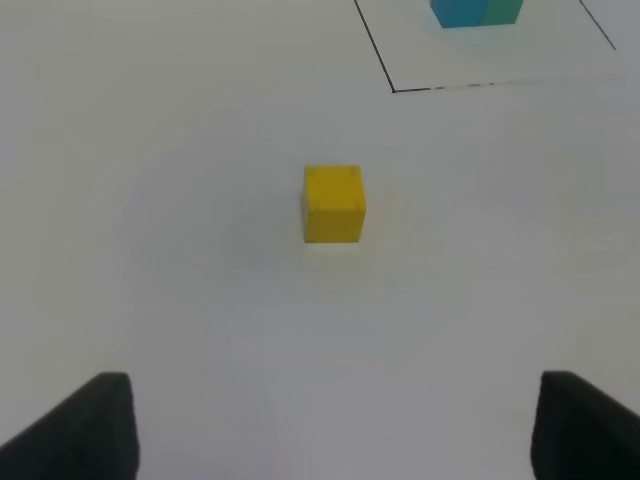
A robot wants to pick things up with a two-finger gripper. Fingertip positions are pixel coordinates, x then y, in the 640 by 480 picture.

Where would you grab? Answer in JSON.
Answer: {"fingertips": [[288, 214], [373, 213]]}

